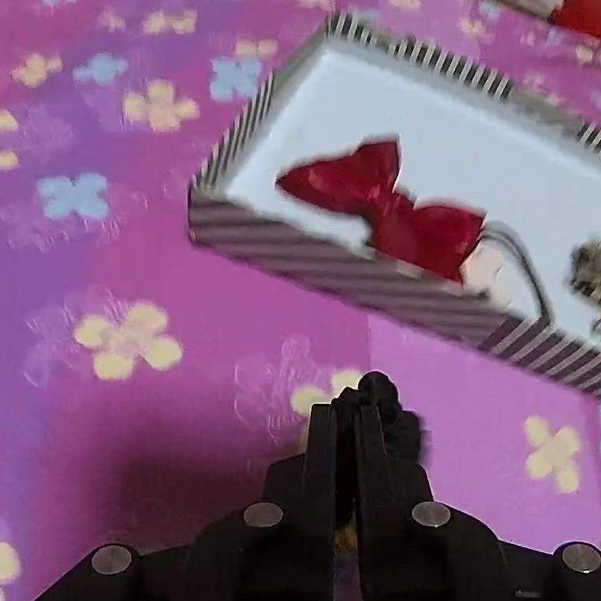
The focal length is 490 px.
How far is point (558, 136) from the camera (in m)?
0.35
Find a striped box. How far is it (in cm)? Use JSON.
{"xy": [401, 290], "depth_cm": 20.7}
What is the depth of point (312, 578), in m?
0.07
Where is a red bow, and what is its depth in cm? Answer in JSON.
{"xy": [431, 237], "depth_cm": 23.4}
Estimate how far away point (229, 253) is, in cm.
21.9
